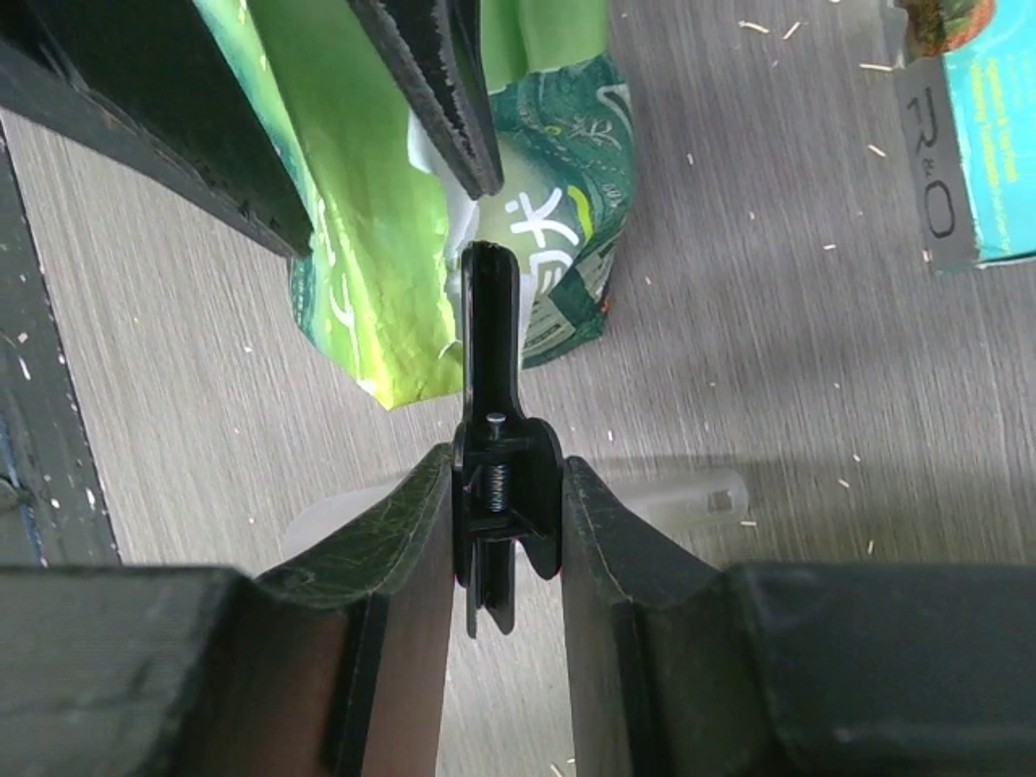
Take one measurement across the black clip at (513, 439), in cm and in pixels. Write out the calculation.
Physical size ≈ 2.2 cm
Edges: (455, 439), (557, 439)
Apparent size = 557 − 455 = 102 px
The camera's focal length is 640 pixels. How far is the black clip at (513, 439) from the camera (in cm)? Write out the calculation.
Distance from the camera = focal length × physical size / apparent size = 640 × 2.2 / 102 = 13.8 cm
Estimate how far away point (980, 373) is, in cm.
29.1
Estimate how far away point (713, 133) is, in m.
0.30
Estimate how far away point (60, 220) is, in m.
0.39
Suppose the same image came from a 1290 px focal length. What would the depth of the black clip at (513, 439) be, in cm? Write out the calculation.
Distance from the camera = focal length × physical size / apparent size = 1290 × 2.2 / 102 = 27.8 cm
